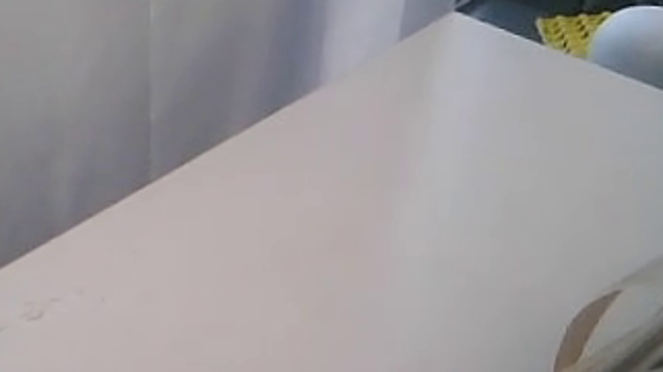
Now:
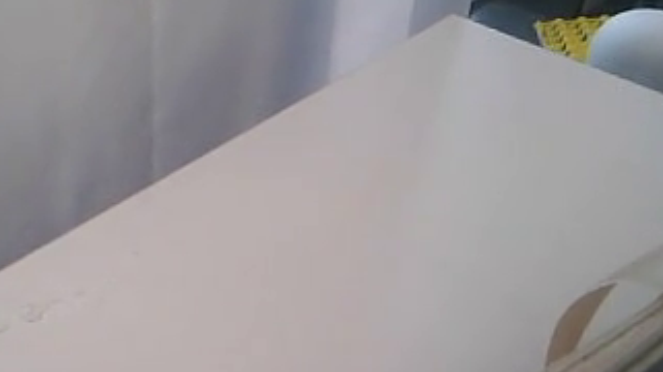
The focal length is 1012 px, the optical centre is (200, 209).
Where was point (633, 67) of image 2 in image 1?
[634, 64]
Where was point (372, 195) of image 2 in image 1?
[373, 193]
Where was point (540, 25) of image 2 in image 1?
[541, 22]
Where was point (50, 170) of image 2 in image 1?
[50, 168]
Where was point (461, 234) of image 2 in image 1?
[462, 232]
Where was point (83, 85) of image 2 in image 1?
[83, 83]
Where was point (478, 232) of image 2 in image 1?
[479, 230]
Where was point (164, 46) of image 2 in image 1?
[164, 44]
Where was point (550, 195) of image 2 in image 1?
[551, 193]
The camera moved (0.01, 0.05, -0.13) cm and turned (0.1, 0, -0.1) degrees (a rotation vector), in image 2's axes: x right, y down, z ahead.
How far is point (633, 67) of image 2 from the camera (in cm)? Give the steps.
In image 1: (634, 64)
Lens distortion: small
Corrected for the turn = (634, 64) rotated by (-0.1, 0, 0.1) degrees = (634, 67)
Disparity in x = 634 - 633 = 1 px, too small to triangulate
Estimated depth ≈ 182.1 cm
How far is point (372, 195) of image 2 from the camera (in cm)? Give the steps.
In image 1: (373, 193)
Lens distortion: small
Corrected for the turn = (373, 193) rotated by (-0.1, 0, 0.1) degrees = (373, 195)
Disparity in x = 373 - 372 = 1 px, too small to triangulate
Estimated depth ≈ 58.7 cm
